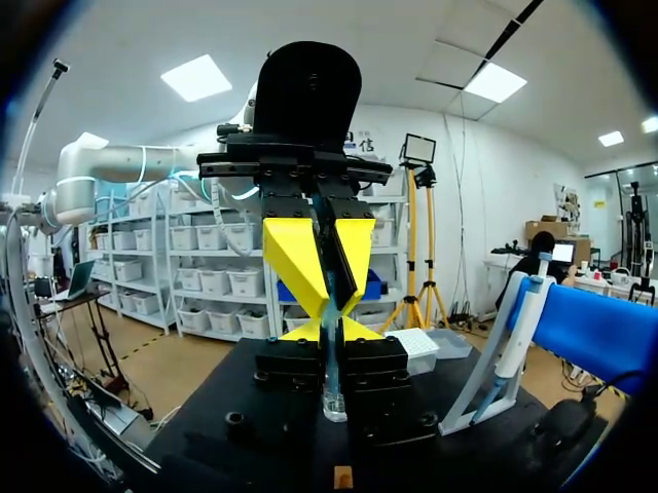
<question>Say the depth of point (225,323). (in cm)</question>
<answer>179.0 cm</answer>
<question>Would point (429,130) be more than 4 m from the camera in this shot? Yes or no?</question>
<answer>No</answer>
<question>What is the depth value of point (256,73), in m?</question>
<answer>1.538 m</answer>
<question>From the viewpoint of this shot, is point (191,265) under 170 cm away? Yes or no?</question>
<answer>No</answer>
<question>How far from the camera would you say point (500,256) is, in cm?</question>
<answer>173.1 cm</answer>
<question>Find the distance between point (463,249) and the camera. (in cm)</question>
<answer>223.0 cm</answer>
